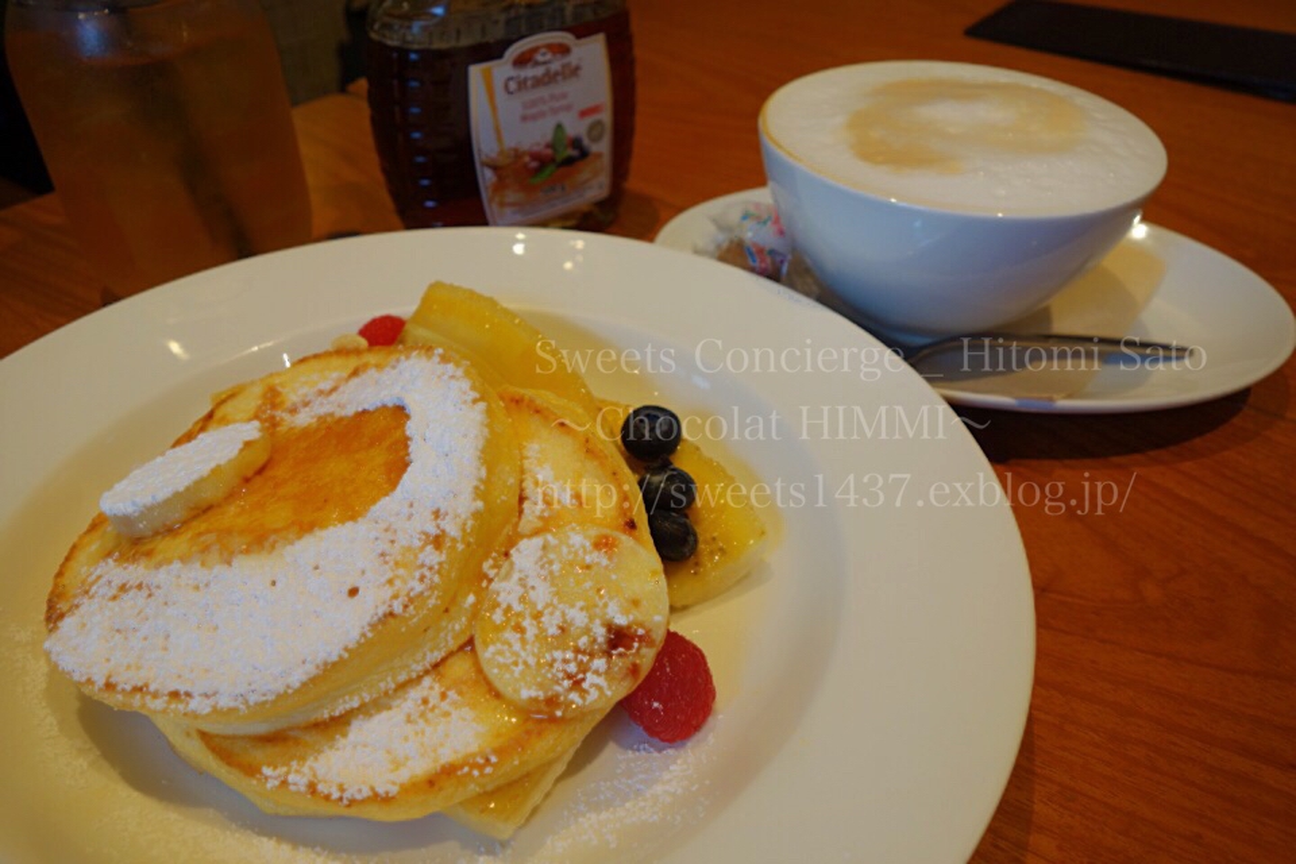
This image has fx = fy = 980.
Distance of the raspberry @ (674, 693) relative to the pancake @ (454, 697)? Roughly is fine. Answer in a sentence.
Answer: The distance is about 0.04 m.
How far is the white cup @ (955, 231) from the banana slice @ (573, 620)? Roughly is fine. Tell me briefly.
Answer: Best guess: 0.14 m.
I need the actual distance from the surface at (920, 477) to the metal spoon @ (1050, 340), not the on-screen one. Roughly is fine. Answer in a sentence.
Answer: The distance is about 0.09 m.
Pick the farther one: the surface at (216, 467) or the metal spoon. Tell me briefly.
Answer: The metal spoon, by depth.
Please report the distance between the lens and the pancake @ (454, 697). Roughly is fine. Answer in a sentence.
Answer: The pancake @ (454, 697) sits about 0.18 m away.
